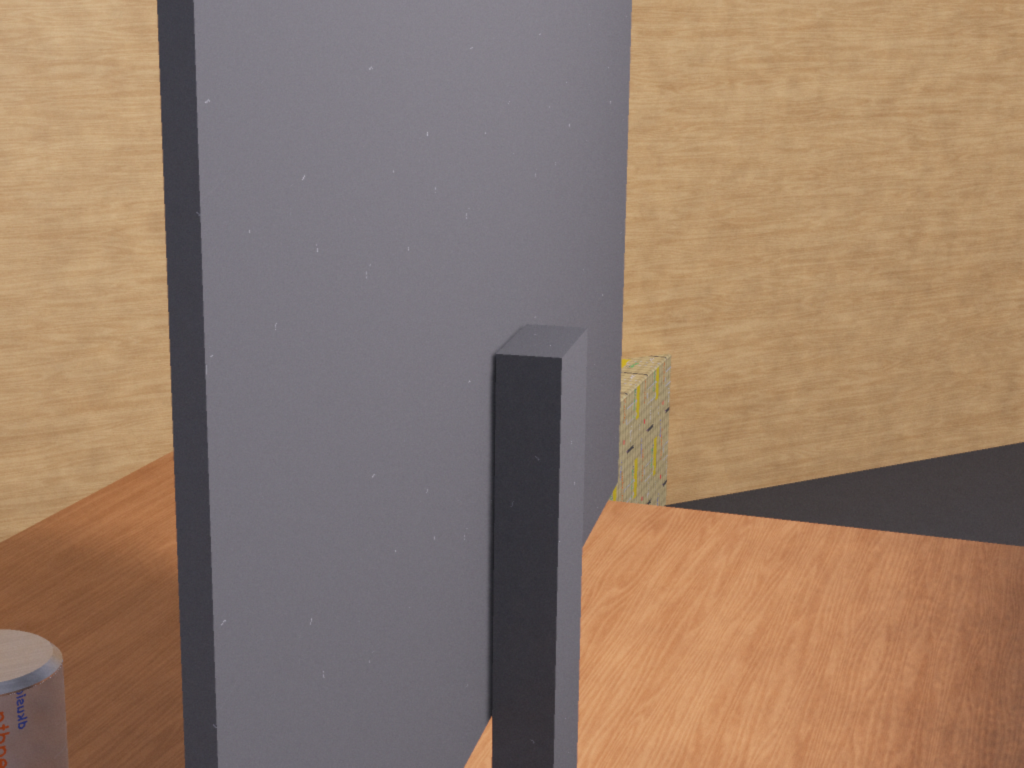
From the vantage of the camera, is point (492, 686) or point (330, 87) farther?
point (492, 686)

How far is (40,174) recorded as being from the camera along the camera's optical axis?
3090mm

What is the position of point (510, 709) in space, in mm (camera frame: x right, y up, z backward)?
(-1, -128, -669)

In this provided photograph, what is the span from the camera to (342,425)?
0.461 m

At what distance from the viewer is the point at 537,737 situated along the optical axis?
669mm

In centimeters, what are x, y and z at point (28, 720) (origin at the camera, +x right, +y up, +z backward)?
(-21.6, -15.0, -76.2)

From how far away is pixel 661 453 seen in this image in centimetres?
388.7

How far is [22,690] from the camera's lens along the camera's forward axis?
757 millimetres

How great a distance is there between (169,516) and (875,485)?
3059 millimetres

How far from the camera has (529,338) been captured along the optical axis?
662 millimetres

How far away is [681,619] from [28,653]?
1.576 feet

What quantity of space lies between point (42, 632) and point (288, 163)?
0.760 metres

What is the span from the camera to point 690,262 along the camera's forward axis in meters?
3.866

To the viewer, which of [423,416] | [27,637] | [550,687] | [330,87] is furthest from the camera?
[27,637]

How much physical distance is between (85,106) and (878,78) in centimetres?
189.2

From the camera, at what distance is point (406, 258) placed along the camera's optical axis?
1.682ft

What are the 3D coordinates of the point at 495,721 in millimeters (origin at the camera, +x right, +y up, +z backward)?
(-6, -133, -672)

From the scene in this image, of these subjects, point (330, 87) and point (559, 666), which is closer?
point (330, 87)

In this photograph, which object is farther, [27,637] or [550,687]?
[27,637]

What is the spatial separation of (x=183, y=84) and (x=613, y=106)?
1.801 feet

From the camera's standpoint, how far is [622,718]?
3.217 ft

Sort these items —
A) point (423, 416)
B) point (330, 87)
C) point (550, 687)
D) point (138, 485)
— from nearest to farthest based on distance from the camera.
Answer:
point (330, 87) → point (423, 416) → point (550, 687) → point (138, 485)

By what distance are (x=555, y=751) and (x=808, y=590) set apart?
0.544m
